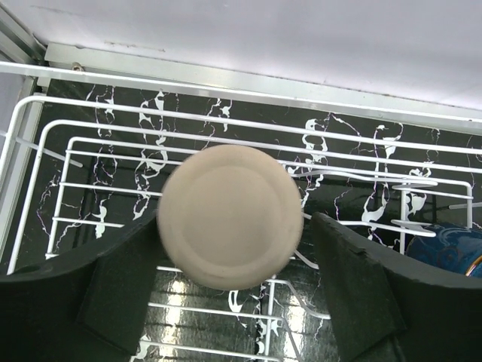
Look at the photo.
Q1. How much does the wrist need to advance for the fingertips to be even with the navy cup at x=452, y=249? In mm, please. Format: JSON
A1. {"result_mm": 17}

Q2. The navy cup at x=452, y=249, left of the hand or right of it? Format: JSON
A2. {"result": "right"}

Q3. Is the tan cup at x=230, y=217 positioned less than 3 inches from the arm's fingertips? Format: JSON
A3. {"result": true}

